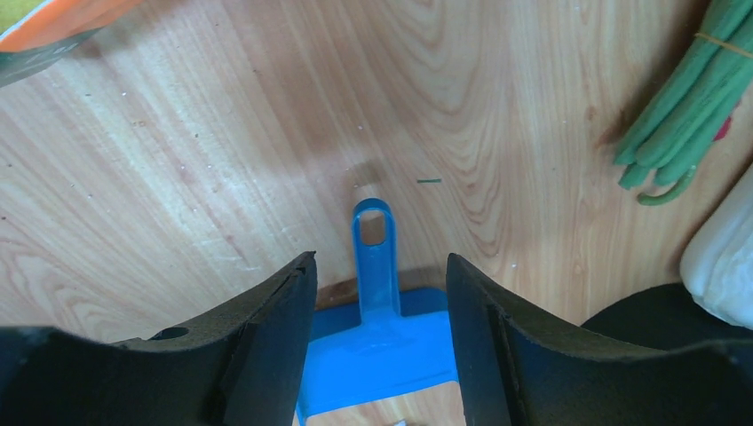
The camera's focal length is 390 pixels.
**Question:** how far ahead of the gripper tips is the orange box @ (x=53, y=22) along its axis
Use mm.
**Answer:** 6

**Question:** How far are the gripper fingertips from the blue dustpan @ (x=384, y=347), in mm?
**Answer:** 106

**Question:** Which direction and how far sideways to align the fingertips with the orange box @ (x=53, y=22), in mm?
**Answer:** 72 left

